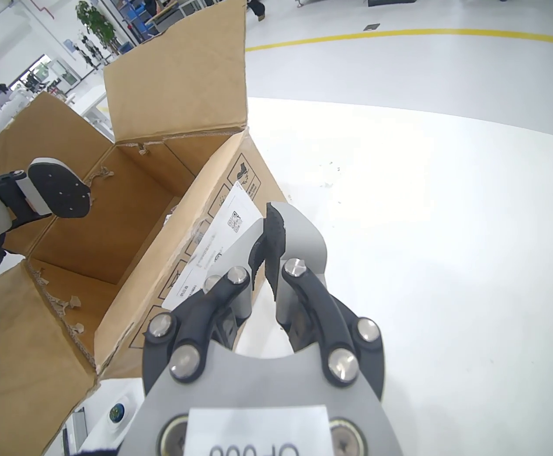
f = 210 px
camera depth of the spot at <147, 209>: 41.5cm.
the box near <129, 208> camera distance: 38.6cm.
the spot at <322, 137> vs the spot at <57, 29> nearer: The spot at <322, 137>.
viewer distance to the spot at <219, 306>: 7.5cm.
